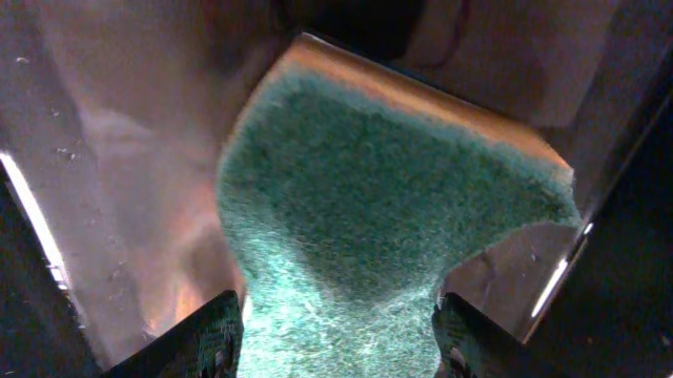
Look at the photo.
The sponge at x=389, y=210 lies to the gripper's right.
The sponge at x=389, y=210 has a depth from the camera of 7.2 cm.
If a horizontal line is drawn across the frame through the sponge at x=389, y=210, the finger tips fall below it.
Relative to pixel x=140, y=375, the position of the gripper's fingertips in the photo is higher.
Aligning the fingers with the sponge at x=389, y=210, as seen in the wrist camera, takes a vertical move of 3.7 cm up.
